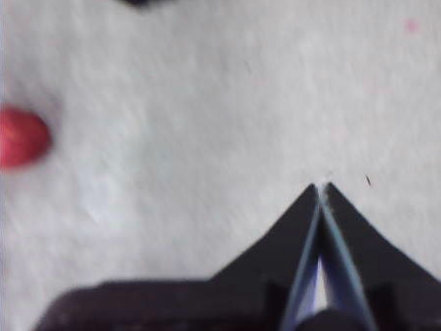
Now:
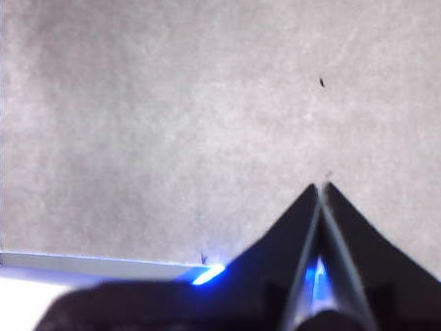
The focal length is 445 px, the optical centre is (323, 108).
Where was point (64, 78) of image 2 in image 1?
[155, 190]
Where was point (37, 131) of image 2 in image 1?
[123, 238]
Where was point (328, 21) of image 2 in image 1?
[372, 133]
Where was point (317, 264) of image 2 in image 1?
moved
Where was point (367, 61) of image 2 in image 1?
[405, 163]
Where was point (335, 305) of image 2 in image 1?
moved
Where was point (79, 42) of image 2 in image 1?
[173, 160]
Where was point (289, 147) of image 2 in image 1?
hidden
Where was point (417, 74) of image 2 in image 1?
out of view
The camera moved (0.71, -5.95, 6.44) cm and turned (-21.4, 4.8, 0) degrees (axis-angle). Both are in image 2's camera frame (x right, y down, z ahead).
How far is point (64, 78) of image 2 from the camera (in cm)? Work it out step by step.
In image 1: (155, 190)
Lens distortion: small
Corrected for the turn = (155, 190) rotated by (21.4, -4.8, 0) degrees = (110, 22)
Parallax in y = 22 - 78 = -56 px
Pixels from centre = 22 - 108 = -86 px
Depth = (focal length * move down - pixels from centre * move ahead) / parallax = (445 * (-5.95) - (-86) * 6.44) / (-56) = (-2647.75 - (-553.84)) / (-56) = -2093.91 / (-56) = 37.4 cm
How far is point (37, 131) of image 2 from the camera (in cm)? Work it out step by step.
In image 1: (123, 238)
Lens distortion: small
Corrected for the turn = (123, 238) rotated by (21.4, -4.8, 0) degrees = (85, 70)
Parallax in y = 70 - 131 = -61 px
Pixels from centre = 70 - 108 = -38 px
Depth = (focal length * move down - pixels from centre * move ahead) / parallax = (445 * (-5.95) - (-38) * 6.44) / (-61) = (-2647.75 - (-244.72)) / (-61) = -2403.03 / (-61) = 39.4 cm
